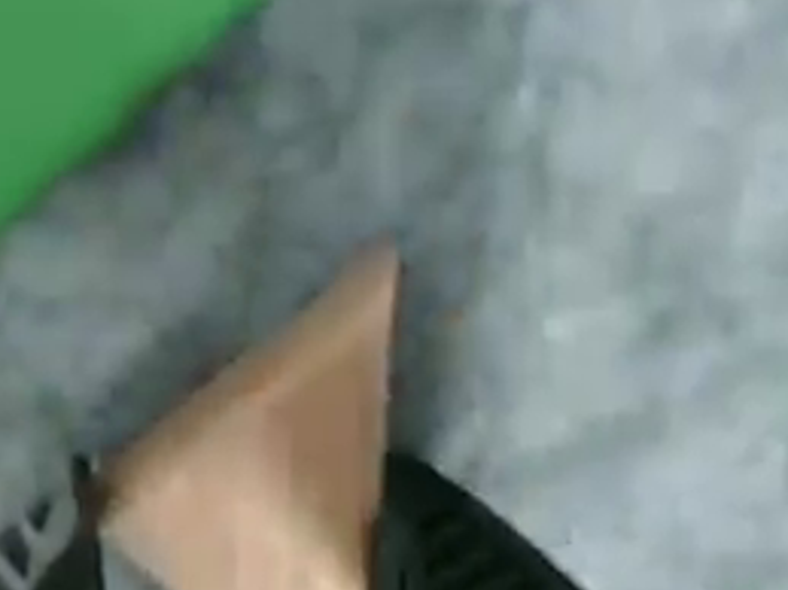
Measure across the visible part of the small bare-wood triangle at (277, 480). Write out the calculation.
Real size ≈ 2.3 cm
Opposite edges: (105, 469), (381, 488)
Size in pixels = √((381 - 105)² + (488 - 469)²) = 277 px
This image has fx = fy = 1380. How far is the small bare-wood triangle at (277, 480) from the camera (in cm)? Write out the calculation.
Depth = focal length × real size / size in pixels = 1380 × 2.3 / 277 = 11.5 cm
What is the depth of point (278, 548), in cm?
11.3
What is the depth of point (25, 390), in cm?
11.3
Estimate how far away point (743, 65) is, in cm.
9.8
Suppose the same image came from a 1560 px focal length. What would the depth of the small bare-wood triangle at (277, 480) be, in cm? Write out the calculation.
Depth = focal length × real size / size in pixels = 1560 × 2.3 / 277 = 13.0 cm
